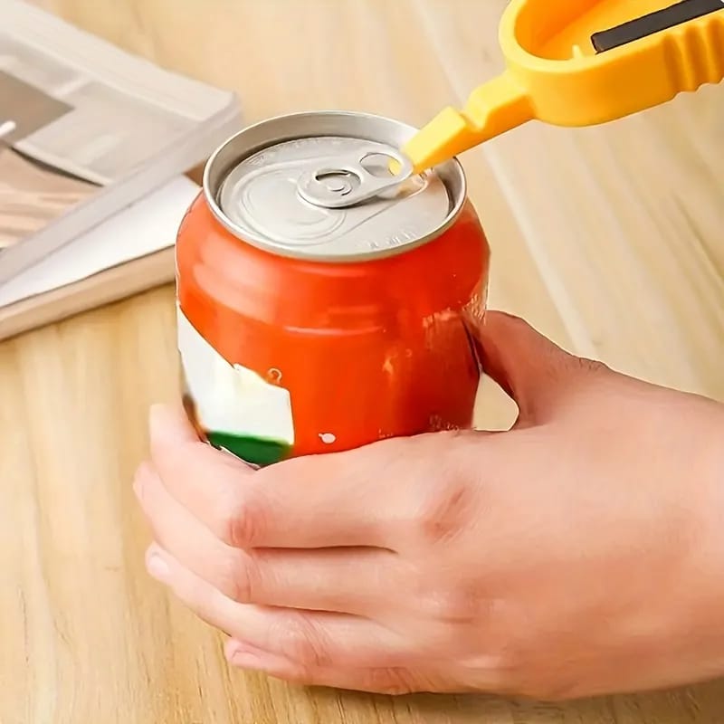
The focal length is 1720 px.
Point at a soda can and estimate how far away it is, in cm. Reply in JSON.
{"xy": [325, 293], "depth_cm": 34.3}
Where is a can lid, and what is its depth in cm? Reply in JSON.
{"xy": [315, 226], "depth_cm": 35.2}
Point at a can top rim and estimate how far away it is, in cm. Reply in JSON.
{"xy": [321, 128], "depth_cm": 38.0}
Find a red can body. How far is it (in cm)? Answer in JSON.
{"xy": [339, 332], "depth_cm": 34.4}
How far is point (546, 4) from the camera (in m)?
0.35
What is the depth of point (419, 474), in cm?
35.2
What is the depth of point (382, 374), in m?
0.35
